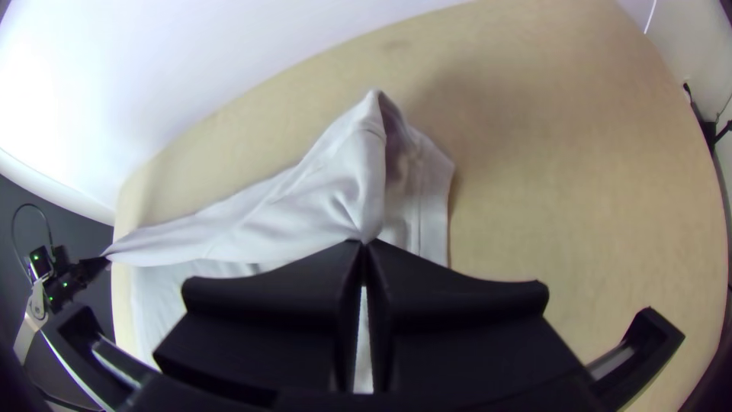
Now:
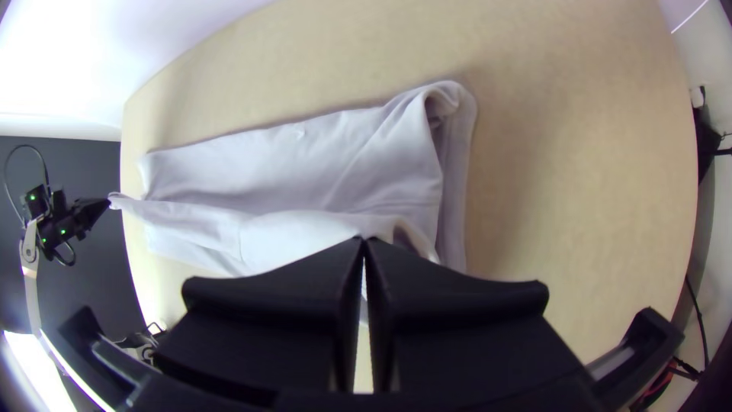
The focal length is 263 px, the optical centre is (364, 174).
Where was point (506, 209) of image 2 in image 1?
[500, 275]
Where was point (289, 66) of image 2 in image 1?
[257, 154]
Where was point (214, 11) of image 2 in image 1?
[197, 101]
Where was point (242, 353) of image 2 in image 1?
on the gripper
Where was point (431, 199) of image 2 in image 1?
hidden
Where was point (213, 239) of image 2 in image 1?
hidden
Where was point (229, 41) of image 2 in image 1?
[209, 132]
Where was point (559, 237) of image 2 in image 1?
[573, 291]
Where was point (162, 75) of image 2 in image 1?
[152, 163]
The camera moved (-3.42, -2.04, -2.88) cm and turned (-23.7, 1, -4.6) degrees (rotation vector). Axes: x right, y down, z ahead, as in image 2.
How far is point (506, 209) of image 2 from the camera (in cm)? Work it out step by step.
In image 1: (500, 275)
Lens distortion: too large to triangulate
Depth ≈ 19.4 cm
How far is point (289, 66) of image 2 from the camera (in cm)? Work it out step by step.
In image 1: (257, 154)
Lens distortion: too large to triangulate
Depth ≈ 27.4 cm
